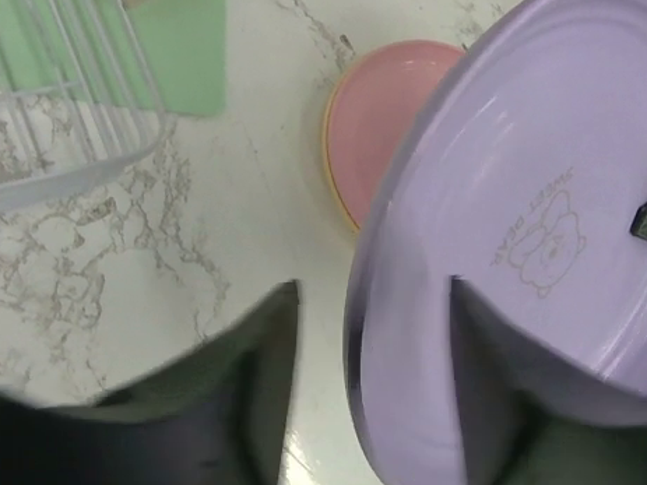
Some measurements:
Would a gripper entering from the right border of the photo reach the lilac plate seen at (619,90) sooner than one entering from the left border?
yes
In a per-half count of items, which half's total, right or left, does the lilac plate seen at (619,90) not add to?
left
